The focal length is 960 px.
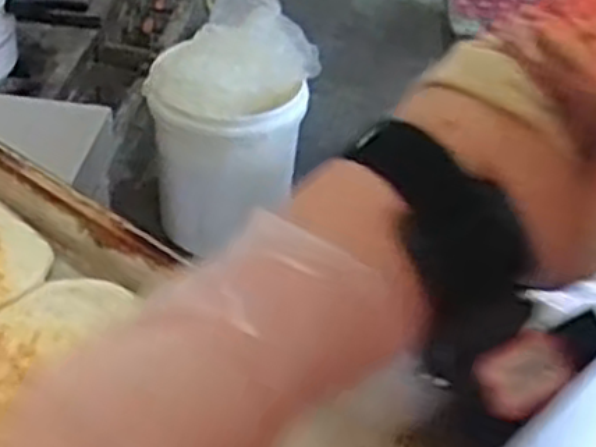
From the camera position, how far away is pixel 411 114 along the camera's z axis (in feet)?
1.035

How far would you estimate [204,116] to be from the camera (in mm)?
1719

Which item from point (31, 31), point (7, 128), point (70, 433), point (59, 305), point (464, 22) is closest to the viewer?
point (70, 433)

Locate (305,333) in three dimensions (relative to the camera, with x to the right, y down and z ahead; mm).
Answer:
(2, 31, 283)

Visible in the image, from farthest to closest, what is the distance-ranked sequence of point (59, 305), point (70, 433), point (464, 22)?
point (464, 22), point (59, 305), point (70, 433)

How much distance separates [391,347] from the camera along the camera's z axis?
0.287 m

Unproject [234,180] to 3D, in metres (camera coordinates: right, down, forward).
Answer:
(-0.123, -0.084, 1.845)

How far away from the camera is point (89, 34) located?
71.97 inches

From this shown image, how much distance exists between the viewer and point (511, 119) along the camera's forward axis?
28.9cm

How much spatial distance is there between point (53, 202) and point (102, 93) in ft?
4.898

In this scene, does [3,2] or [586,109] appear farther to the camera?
[3,2]

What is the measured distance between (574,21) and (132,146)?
1937mm

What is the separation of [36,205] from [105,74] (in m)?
1.493

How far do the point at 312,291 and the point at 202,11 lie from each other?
6.480ft

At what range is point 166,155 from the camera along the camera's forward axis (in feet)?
5.946

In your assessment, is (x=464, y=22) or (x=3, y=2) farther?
(x=464, y=22)

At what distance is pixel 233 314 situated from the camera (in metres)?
0.282

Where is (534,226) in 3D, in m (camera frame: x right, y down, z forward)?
(0.071, 0.000, 0.296)

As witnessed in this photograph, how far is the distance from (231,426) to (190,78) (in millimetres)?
1411

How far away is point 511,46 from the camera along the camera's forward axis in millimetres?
306

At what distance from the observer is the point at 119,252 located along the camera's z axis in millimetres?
439

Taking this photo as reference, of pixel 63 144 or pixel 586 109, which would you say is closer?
pixel 586 109

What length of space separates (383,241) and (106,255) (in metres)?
0.200
